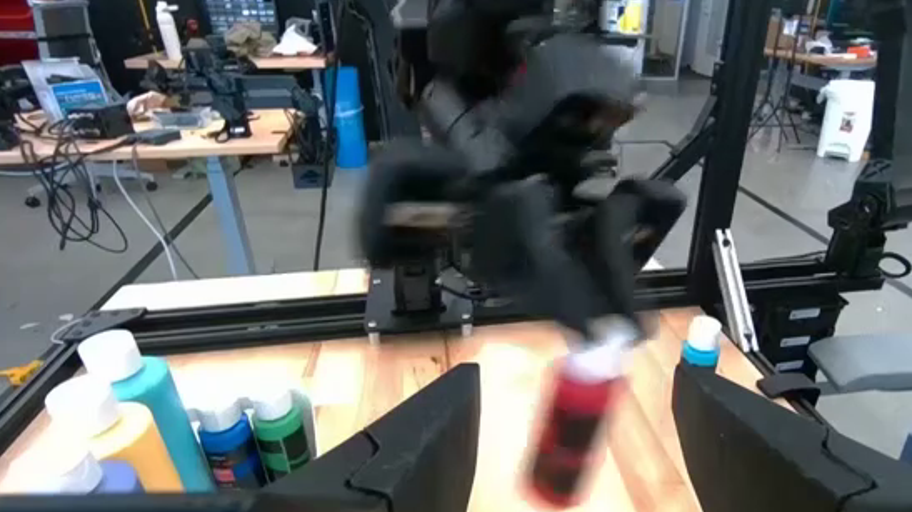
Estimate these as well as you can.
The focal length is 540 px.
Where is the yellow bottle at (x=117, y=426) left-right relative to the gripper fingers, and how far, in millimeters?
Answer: Left 240 mm
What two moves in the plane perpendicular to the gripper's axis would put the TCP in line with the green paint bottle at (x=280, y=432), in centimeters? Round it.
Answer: Left 19 cm, then down 16 cm
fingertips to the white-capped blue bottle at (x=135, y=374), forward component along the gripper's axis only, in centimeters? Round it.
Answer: 20 cm
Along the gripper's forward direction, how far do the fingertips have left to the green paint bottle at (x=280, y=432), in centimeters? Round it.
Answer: 23 cm
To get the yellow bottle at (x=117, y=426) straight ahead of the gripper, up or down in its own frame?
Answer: Down
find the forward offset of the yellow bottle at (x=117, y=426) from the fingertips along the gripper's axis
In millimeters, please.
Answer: 157 mm
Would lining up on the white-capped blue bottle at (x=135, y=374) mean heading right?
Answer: No
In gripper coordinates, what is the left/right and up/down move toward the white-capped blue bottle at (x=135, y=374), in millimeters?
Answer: Left 258 mm, then down 103 mm
